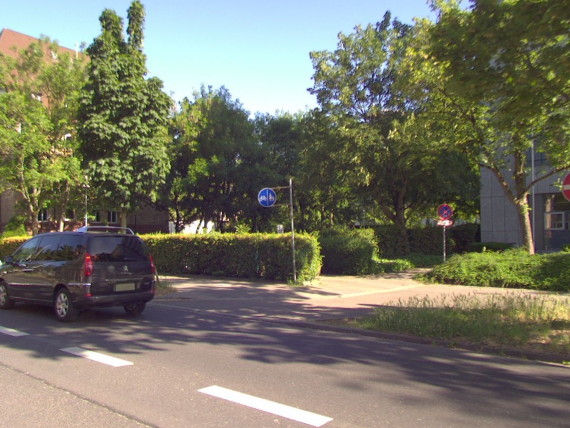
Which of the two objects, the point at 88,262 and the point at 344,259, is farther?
the point at 344,259

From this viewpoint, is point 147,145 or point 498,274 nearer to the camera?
point 147,145

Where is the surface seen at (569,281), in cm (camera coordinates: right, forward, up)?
(911, 1617, -213)

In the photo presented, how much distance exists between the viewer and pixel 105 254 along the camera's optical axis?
8063mm

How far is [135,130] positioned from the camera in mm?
13409

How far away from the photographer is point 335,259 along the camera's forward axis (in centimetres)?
2064

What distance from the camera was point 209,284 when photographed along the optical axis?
16.1 m

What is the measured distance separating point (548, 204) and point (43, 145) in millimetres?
30908

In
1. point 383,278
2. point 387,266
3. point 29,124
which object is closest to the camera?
point 383,278

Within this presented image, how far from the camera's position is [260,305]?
38.2 feet

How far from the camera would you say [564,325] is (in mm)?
7767

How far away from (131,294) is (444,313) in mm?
5701

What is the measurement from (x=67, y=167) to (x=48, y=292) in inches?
1021

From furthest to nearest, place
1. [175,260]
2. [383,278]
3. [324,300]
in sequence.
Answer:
[383,278] > [324,300] > [175,260]

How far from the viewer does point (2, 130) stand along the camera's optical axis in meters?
28.1

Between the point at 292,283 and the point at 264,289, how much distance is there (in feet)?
3.69

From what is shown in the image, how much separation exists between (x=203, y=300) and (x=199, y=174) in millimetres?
22285

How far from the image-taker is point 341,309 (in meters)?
11.2

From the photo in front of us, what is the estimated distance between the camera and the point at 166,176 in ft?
47.4

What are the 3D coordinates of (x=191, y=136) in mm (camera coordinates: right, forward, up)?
(-6932, 34812, 5513)

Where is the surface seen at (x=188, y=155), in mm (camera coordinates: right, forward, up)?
(-7595, 37176, 4446)

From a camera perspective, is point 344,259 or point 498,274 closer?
point 498,274

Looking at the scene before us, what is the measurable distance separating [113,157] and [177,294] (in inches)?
247
